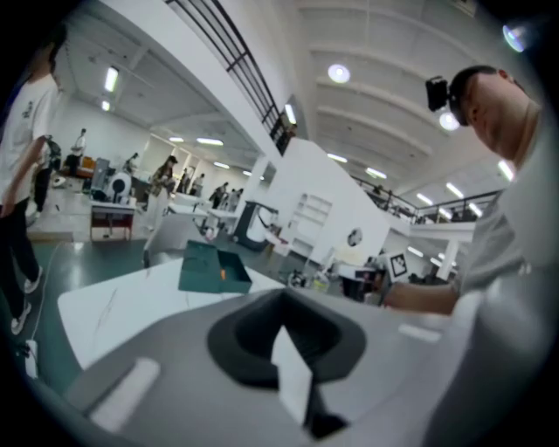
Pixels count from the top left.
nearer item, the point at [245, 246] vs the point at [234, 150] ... the point at [245, 246]
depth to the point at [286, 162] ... 13 ft
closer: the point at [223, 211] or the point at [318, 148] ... the point at [223, 211]
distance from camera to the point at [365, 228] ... 11 ft
